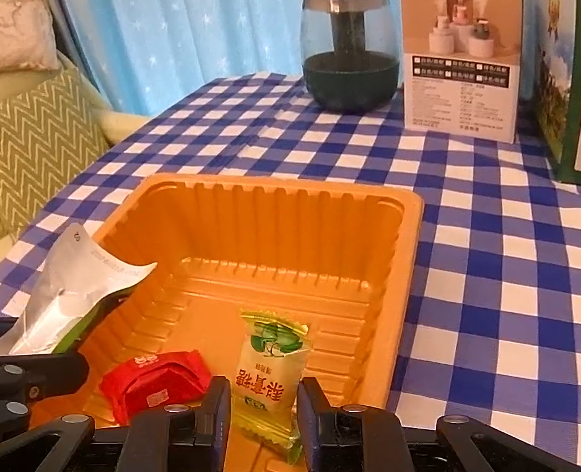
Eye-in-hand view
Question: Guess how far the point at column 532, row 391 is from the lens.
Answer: ~24.1 cm.

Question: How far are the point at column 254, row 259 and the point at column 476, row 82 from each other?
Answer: ~32.0 cm.

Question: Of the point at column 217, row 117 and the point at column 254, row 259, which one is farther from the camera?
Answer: The point at column 217, row 117.

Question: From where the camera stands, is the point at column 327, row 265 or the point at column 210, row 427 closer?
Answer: The point at column 210, row 427.

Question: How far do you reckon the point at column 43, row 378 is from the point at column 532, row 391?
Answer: ~25.8 cm.

